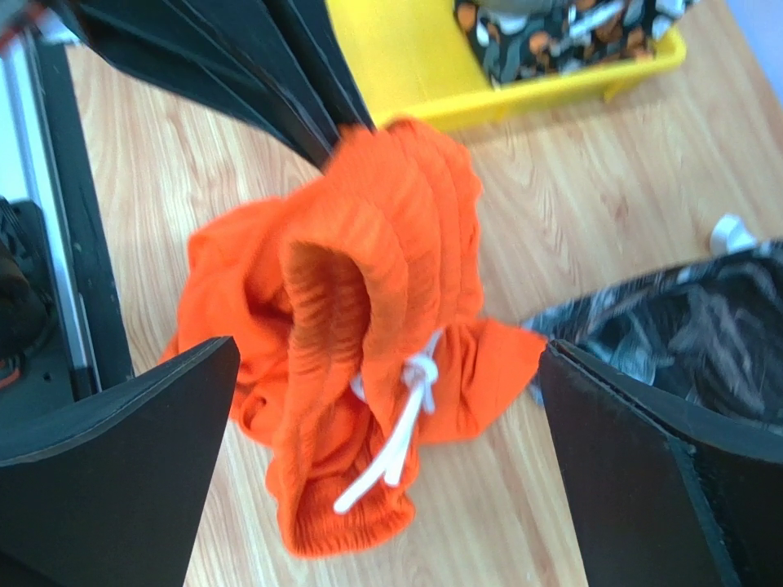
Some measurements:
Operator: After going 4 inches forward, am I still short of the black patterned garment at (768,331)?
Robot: No
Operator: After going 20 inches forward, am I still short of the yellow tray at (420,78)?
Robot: No
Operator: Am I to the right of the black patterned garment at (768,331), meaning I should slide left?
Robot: No
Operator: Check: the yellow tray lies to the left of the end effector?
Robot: No
